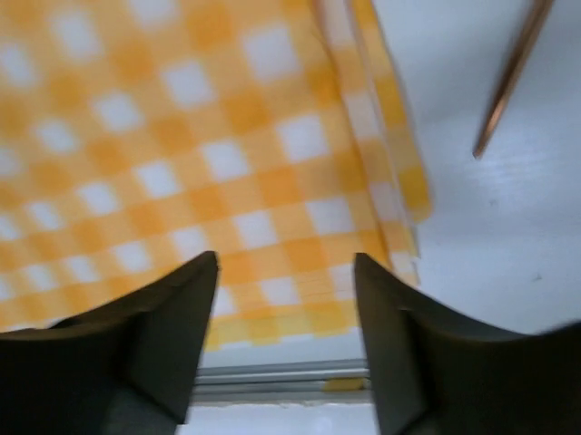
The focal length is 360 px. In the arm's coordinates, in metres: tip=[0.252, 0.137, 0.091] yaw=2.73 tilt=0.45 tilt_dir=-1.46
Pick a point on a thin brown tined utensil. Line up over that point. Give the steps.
Thin brown tined utensil: at (536, 20)
Where the gripper would land: (319, 188)
Error right in the image ≈ 0.096 m
Error up in the image ≈ 0.090 m
Image right, in the arm's axes = (cos(yaw), sin(yaw)) = (cos(2.73), sin(2.73)) = (-0.916, 0.400)
Image up, in the arm's axes = (-sin(yaw), cos(yaw)) = (-0.400, -0.916)
Move = error right * image right + error up * image up = 0.096 * (-0.916, 0.400) + 0.090 * (-0.400, -0.916) = (-0.124, -0.044) m
Target = tip + move = (0.252, 0.137) + (-0.124, -0.044) = (0.128, 0.093) m
Length of the move = sqrt((-0.124)^2 + (-0.044)^2) = 0.132 m
Already lined up (within 0.02 m)? 0.132 >= 0.02, so no
